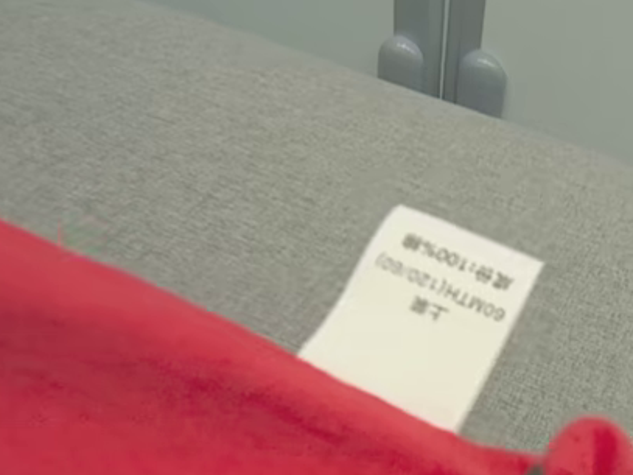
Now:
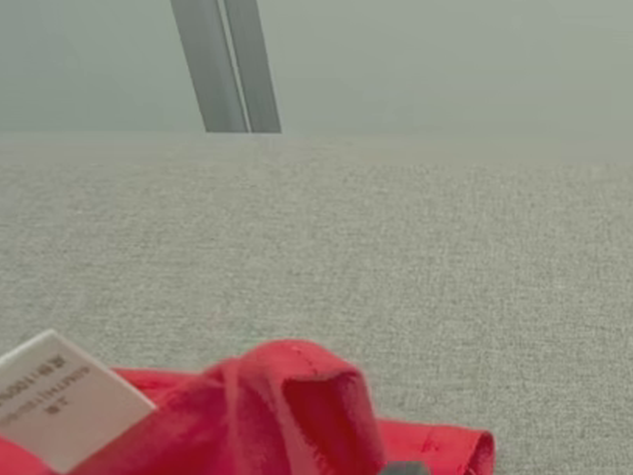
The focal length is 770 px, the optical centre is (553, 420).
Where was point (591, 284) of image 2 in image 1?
out of view
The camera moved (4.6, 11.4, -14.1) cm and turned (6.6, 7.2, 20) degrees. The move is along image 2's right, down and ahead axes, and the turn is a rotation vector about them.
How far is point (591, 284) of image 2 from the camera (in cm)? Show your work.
Same point in image 1: out of view, so can't triangulate
Depth ≈ 31.8 cm
